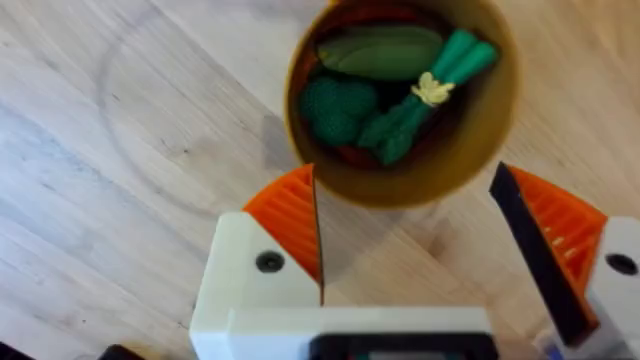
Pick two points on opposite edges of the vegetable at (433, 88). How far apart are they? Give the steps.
Actual size ≈ 10.2 cm
Opposite edges: (374, 151), (479, 41)
Size in pixels = √((479 - 374)² + (151 - 41)²) = 152 px
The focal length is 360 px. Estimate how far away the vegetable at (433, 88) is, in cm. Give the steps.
Distance = focal length × actual size / size in pixels = 360 × 10.2 / 152 = 24.2 cm
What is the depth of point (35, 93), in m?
0.29
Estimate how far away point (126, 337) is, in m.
0.35
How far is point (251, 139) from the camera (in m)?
0.31
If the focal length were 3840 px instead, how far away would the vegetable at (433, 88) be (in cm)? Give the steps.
Distance = focal length × actual size / size in pixels = 3840 × 10.2 / 152 = 257.7 cm
